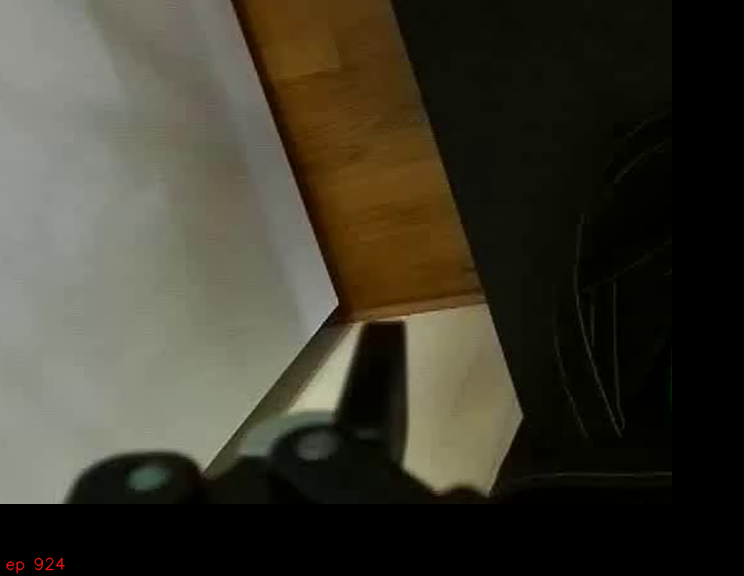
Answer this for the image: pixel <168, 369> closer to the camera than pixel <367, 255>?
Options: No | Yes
Yes
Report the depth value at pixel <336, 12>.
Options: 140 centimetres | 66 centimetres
140 centimetres
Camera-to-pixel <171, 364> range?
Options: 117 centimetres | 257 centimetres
117 centimetres
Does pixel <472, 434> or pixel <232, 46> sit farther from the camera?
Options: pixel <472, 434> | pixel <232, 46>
pixel <232, 46>
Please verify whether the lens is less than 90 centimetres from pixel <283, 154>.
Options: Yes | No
No
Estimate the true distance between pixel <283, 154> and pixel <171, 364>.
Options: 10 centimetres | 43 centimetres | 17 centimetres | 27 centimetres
43 centimetres
